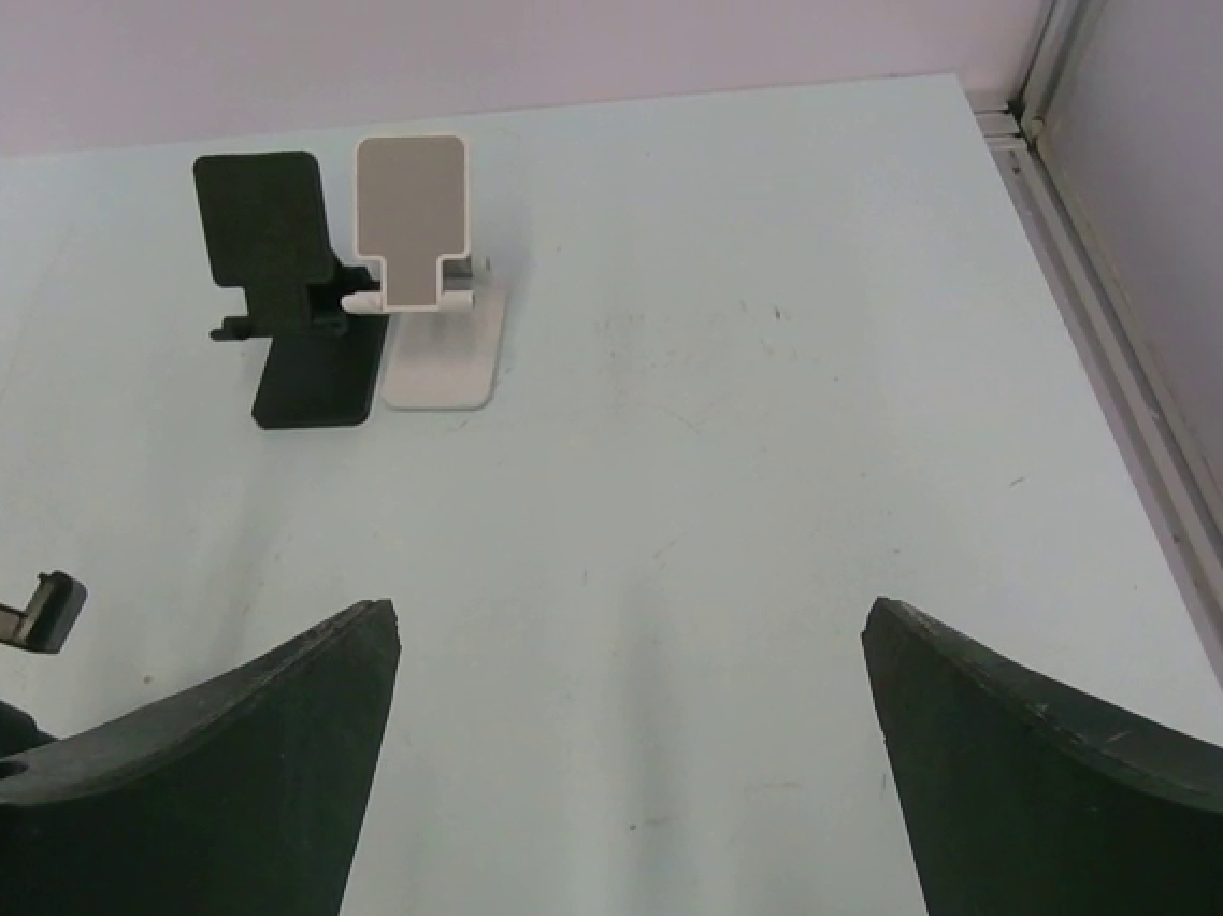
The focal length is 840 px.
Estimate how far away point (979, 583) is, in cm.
42.5
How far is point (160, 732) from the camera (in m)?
0.088
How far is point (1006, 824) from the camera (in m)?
0.094
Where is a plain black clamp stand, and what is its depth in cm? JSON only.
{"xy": [265, 220], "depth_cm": 44.5}
